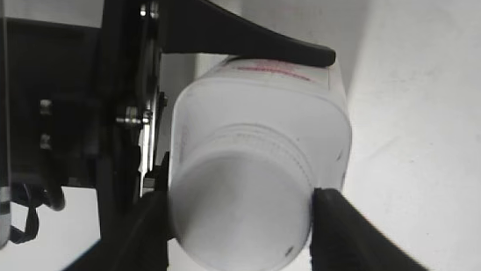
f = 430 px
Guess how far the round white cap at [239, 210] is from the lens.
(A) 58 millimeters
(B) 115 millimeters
(B)
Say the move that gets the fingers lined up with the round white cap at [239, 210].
0 millimeters left, 7 millimeters up
